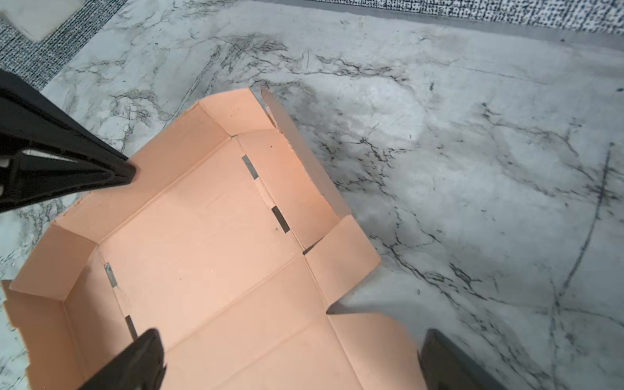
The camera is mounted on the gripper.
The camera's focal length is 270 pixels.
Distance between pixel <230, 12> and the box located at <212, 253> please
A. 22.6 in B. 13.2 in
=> B
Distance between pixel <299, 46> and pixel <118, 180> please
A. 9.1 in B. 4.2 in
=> A
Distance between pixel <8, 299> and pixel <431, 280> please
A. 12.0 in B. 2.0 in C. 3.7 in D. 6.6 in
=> A
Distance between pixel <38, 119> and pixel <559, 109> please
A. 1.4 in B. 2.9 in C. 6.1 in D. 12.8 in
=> D
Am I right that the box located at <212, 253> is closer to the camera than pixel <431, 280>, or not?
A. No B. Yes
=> A
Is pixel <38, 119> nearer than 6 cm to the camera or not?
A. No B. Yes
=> A
